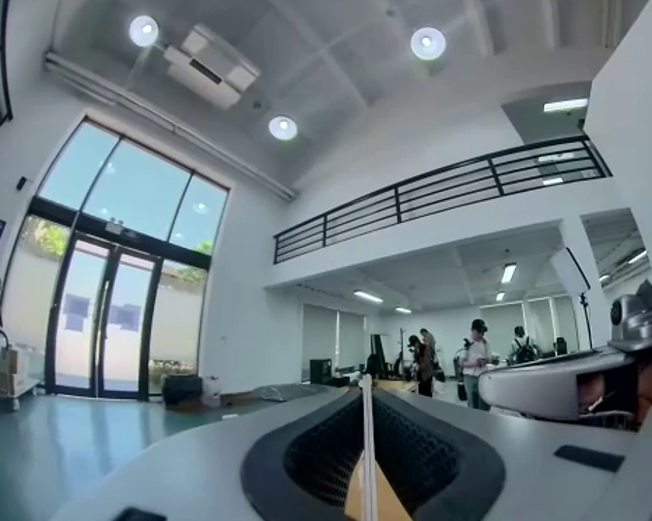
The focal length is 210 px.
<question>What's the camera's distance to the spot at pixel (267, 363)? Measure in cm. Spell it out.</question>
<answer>Three hundred ninety centimetres.</answer>
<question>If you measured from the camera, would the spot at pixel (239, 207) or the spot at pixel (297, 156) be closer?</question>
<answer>The spot at pixel (239, 207).</answer>
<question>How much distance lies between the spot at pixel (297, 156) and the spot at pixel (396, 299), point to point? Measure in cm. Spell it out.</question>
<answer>Four hundred forty-five centimetres.</answer>
